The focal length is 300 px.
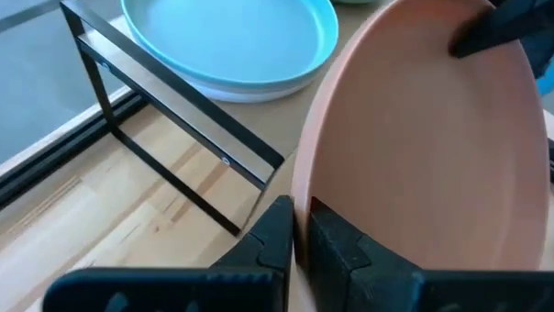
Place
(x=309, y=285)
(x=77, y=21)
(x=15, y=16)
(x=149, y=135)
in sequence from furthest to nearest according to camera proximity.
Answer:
(x=15, y=16)
(x=149, y=135)
(x=77, y=21)
(x=309, y=285)

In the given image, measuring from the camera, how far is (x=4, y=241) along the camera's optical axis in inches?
11.25

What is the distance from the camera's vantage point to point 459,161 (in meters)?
0.163

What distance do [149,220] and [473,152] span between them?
0.310m

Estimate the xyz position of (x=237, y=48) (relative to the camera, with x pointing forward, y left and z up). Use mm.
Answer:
(266, 36, 96)

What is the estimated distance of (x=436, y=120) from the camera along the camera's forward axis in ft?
0.497

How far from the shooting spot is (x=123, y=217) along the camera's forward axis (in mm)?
324

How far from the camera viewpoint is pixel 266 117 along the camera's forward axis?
9.85 inches

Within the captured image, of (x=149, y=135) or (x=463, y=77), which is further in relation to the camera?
(x=149, y=135)

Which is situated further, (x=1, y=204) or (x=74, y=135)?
(x=74, y=135)

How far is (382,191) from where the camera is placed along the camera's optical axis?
0.133 metres

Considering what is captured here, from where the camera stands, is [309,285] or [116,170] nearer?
[309,285]

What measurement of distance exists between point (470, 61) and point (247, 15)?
0.205 metres

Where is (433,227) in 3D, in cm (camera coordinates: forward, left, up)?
(15.3, -8.1, -3.7)

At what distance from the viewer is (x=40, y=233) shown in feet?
0.974

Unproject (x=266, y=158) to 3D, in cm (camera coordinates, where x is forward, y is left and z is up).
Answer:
(19.5, 0.7, -0.2)

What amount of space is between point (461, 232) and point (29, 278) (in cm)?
36.4

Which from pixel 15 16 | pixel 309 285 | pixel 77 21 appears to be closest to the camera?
pixel 309 285

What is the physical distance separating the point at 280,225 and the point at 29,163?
349mm

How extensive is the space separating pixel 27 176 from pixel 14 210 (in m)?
0.036

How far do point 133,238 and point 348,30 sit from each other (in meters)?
0.331

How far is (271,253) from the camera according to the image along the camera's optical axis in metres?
0.064

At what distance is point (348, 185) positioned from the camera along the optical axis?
120 mm
